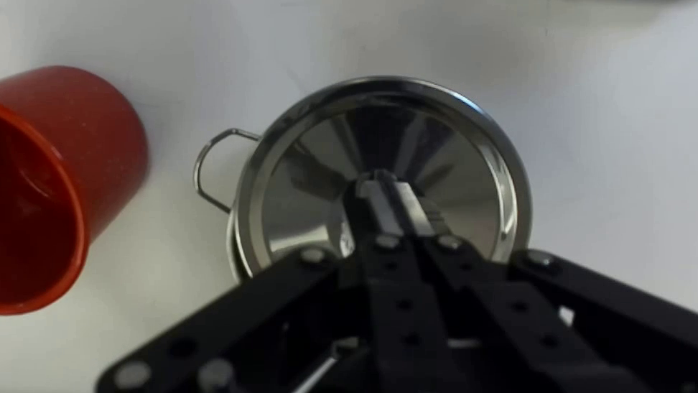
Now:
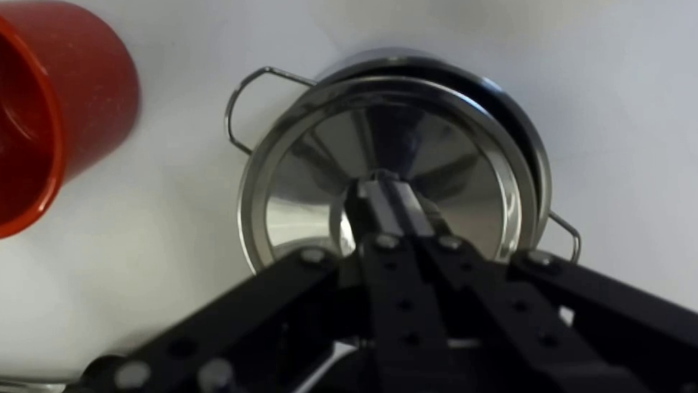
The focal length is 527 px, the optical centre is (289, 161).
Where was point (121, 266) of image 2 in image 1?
[138, 308]
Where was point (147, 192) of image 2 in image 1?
[160, 239]
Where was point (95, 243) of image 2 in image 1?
[111, 287]
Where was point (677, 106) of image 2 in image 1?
[664, 149]
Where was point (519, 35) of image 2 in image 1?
[513, 88]
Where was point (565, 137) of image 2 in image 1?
[559, 180]
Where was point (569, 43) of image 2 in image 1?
[561, 94]
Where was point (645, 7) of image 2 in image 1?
[632, 60]
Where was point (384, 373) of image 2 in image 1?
on the gripper
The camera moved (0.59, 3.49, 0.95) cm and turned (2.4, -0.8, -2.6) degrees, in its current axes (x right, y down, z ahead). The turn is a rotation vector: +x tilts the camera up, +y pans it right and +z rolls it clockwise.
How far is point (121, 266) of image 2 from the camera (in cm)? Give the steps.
Match in image 1: (138, 308)
Lens distortion: small
Corrected for the turn = (138, 308) rotated by (-2.4, 0.8, 2.6) degrees = (137, 324)
Shift in y = 324 - 266 = 58 px
Pixels from centre = 324 - 161 = 163 px
Depth = (focal length × move down - pixels from centre × move ahead) / shift = (527 × 3.49 - 163 × 0.95) / 58 = (1839.23 - 154.85) / 58 = 1684.38 / 58 = 29.0 cm
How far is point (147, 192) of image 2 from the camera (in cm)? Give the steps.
Match in image 1: (160, 239)
Lens distortion: small
Corrected for the turn = (160, 239) rotated by (-2.4, 0.8, 2.6) degrees = (163, 256)
Shift in y = 256 - 192 = 64 px
Pixels from centre = 256 - 161 = 95 px
Depth = (focal length × move down - pixels from centre × move ahead) / shift = (527 × 3.49 - 95 × 0.95) / 64 = (1839.23 - 90.25) / 64 = 1748.98 / 64 = 27.3 cm
